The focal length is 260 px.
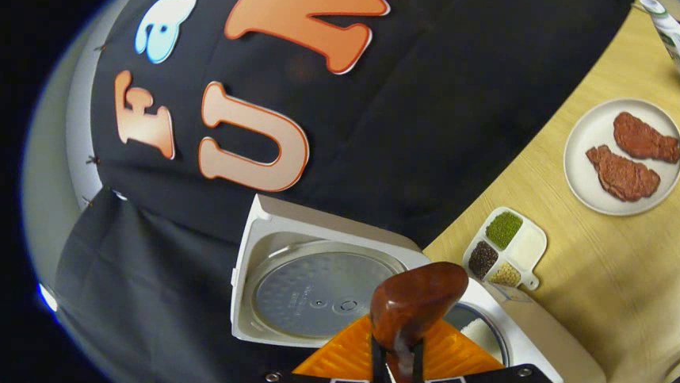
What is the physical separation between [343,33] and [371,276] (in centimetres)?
44.5

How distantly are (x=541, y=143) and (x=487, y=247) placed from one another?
26.4 centimetres

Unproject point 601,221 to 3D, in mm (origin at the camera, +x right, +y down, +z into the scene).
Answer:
(350, 46, 202)

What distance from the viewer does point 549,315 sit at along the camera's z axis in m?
0.197

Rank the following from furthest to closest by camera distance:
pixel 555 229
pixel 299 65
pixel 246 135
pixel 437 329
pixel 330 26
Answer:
pixel 246 135 → pixel 299 65 → pixel 330 26 → pixel 555 229 → pixel 437 329

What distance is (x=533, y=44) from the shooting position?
30.0 cm

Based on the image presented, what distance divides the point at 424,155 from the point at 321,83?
28.6 centimetres

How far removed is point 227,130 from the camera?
0.536 m

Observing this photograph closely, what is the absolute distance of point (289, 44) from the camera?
0.404 metres

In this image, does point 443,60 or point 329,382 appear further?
point 443,60

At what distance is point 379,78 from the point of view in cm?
43.4

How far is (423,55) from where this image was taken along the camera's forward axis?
385mm

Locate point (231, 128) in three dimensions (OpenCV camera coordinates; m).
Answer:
(-0.256, -0.160, 0.533)

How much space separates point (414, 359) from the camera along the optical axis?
8.0cm

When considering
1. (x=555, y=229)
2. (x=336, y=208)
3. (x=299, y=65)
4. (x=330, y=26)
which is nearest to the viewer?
(x=555, y=229)

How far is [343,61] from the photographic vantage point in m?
0.418

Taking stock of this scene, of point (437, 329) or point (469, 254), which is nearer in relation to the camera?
point (437, 329)

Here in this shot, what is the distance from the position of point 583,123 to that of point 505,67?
0.199 m

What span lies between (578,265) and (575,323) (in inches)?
3.85

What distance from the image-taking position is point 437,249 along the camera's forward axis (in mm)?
584

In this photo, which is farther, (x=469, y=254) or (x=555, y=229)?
(x=469, y=254)

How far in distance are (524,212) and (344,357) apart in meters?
0.431

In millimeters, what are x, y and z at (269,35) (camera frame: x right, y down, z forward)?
(-157, -338, 392)
